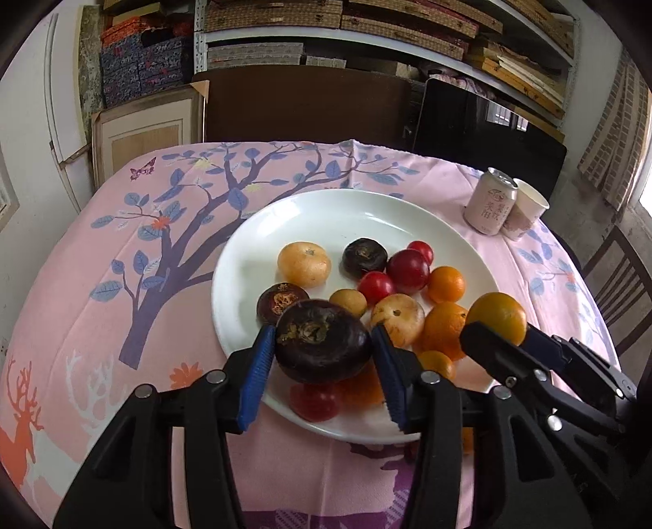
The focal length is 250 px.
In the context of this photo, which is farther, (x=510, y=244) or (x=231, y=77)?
(x=231, y=77)

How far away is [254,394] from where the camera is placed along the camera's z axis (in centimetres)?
8.0

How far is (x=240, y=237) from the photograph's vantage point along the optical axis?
0.21m

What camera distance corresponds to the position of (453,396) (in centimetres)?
6.5

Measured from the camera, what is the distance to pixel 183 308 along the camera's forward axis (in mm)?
192

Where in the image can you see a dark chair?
(620, 285)

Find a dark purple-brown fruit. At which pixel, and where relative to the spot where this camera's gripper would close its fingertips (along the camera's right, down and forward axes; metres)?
(322,346), offset (0.000, 0.000, -0.024)

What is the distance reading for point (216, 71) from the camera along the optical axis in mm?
700

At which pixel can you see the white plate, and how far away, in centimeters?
(326, 212), 27.2 centimeters

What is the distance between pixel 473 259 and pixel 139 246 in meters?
0.37

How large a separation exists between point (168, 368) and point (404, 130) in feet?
3.62

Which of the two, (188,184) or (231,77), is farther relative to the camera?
(231,77)

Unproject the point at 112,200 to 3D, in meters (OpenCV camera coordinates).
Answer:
(-0.334, -0.107, 0.283)

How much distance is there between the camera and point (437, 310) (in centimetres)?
16.9

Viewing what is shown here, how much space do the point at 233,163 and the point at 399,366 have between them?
1.263 feet

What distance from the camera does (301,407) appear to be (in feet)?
0.38

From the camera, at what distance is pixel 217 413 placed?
63 mm

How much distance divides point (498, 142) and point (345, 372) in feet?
3.98

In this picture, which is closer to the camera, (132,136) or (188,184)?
(188,184)

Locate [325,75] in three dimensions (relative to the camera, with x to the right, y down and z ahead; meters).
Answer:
(0.011, -0.742, 0.755)
